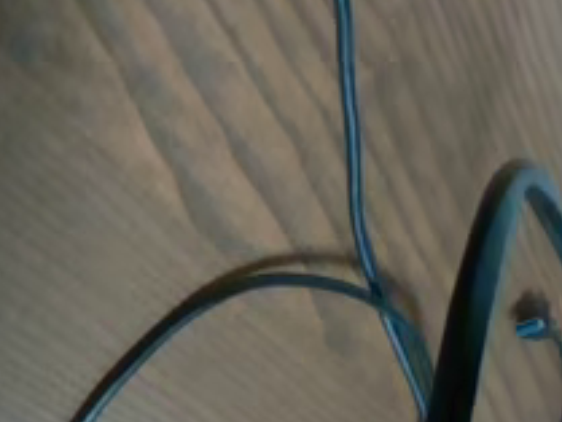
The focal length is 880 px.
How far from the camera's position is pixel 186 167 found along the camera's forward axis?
245mm

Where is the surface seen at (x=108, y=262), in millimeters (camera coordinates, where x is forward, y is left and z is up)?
(246, 45, -14)

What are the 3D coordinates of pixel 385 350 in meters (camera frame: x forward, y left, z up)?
(0.340, -0.042, -0.054)

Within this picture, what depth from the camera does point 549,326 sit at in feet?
1.34

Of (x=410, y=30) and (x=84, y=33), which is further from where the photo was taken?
(x=410, y=30)

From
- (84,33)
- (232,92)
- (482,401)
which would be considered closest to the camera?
(84,33)

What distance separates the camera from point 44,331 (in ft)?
0.80

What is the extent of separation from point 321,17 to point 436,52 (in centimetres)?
5.1

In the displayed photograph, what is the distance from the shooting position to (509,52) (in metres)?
0.30

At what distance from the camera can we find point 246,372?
0.977 ft

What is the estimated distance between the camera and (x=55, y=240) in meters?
0.23

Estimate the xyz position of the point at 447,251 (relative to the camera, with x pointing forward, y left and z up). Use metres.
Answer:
(0.334, -0.065, -0.016)

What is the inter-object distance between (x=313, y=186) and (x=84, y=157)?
0.250 feet

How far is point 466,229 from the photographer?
33.5 centimetres

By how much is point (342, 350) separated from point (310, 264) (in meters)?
0.05

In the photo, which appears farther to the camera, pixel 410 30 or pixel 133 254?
pixel 410 30

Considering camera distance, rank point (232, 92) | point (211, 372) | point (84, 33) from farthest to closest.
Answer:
1. point (211, 372)
2. point (232, 92)
3. point (84, 33)

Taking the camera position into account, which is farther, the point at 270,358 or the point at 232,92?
the point at 270,358

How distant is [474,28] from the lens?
0.29m

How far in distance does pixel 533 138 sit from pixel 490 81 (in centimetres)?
4.4

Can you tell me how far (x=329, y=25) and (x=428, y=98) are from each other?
0.176 ft

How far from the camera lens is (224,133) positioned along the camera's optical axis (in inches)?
9.74

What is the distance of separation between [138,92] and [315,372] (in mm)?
137
